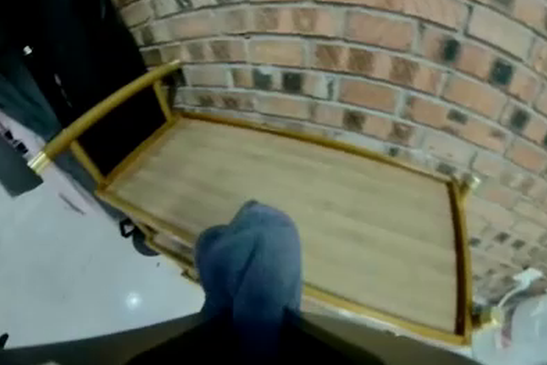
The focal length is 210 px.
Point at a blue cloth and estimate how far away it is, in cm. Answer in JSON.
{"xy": [247, 261], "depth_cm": 10.5}
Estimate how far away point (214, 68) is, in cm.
42.7
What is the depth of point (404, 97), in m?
0.307
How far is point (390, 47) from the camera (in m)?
0.256
